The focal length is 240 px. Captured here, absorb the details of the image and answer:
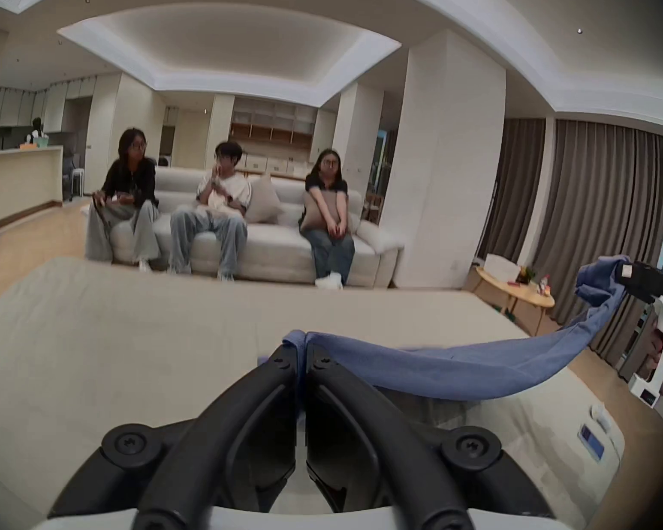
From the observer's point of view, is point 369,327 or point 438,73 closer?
point 369,327

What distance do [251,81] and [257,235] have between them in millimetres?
4280

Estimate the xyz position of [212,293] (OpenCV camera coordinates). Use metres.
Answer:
(-0.385, 0.099, 0.730)

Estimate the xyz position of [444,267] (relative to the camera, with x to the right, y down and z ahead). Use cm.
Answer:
(101.3, 3.5, 206.2)

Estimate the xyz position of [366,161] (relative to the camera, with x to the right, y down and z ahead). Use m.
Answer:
(0.558, -1.570, 3.498)

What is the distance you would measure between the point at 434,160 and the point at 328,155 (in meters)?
0.874

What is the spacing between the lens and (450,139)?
157.0cm

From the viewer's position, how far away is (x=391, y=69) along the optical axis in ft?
7.540

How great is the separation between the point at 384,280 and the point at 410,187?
804 millimetres

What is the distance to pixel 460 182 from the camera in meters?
1.748

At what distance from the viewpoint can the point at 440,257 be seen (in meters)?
1.998

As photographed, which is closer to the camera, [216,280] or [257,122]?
[216,280]

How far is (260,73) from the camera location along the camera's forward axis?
350.1 cm

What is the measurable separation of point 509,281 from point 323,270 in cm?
149.4

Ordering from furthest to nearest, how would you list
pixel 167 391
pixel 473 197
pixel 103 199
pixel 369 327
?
pixel 473 197
pixel 103 199
pixel 369 327
pixel 167 391

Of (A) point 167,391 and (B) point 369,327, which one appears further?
(B) point 369,327

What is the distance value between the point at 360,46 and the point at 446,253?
8.926 feet

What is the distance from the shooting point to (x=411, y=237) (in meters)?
1.867

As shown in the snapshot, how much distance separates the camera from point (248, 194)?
1.898 meters

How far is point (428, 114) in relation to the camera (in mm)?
1603

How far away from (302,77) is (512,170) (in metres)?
3.926

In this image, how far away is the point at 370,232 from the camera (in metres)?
2.156

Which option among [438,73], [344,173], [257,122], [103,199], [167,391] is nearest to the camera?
[167,391]
